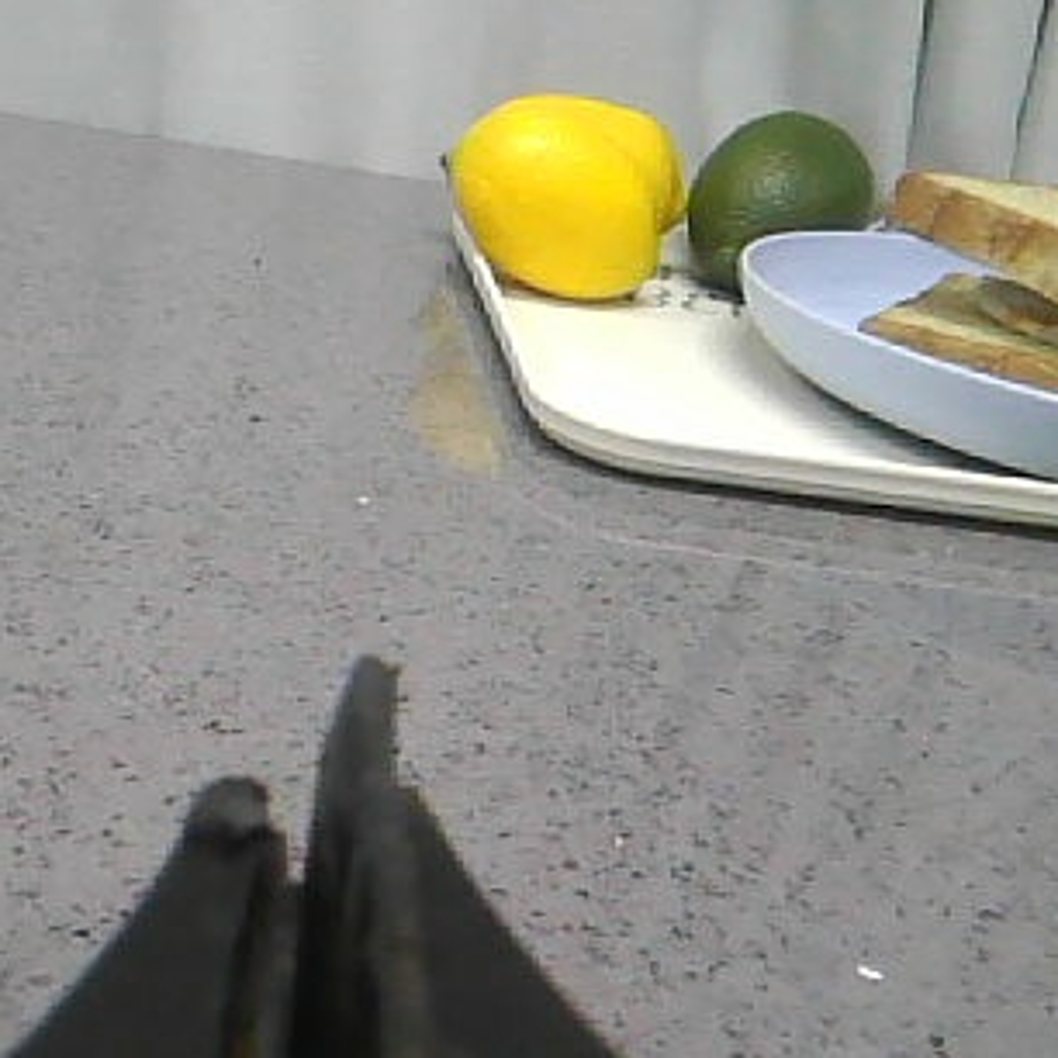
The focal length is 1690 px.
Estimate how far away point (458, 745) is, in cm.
31.2
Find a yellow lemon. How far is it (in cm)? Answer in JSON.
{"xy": [551, 188], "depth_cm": 58.3}
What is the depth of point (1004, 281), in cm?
57.6
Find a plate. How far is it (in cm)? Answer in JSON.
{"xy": [821, 267], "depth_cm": 61.9}
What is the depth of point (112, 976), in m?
0.091
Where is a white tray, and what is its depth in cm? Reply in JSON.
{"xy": [658, 385], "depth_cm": 53.0}
